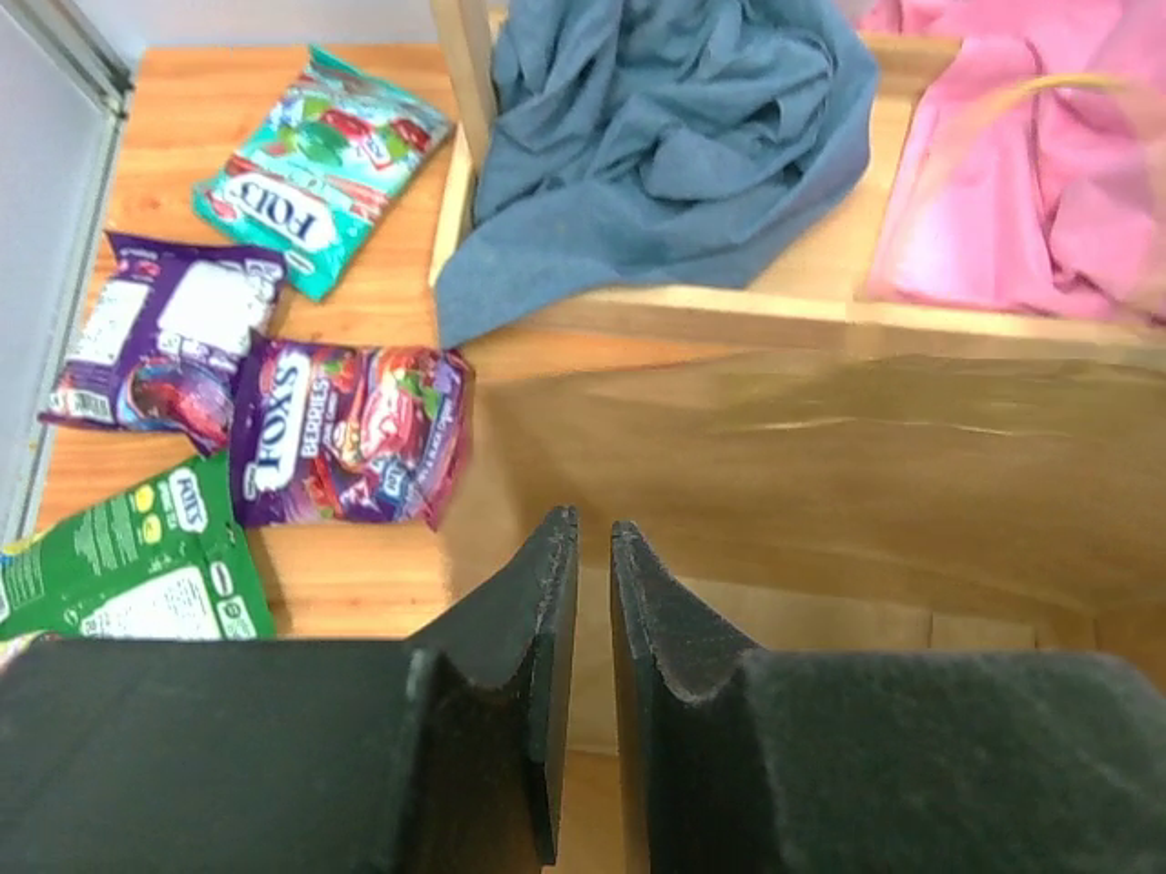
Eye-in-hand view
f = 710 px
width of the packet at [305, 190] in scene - 15.9 cm
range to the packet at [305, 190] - 51.4 cm
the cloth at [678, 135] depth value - 43.9 cm
